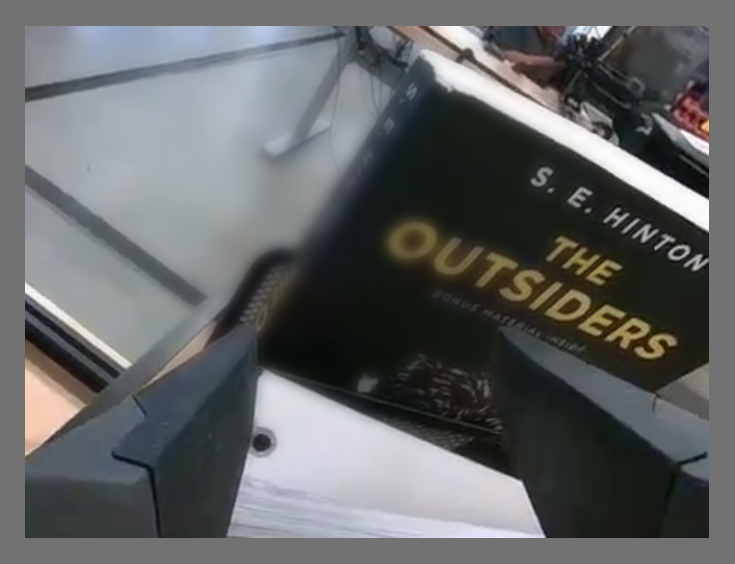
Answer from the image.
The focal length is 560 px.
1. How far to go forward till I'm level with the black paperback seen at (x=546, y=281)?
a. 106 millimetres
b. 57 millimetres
b. 57 millimetres
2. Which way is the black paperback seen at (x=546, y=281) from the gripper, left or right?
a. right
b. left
a. right
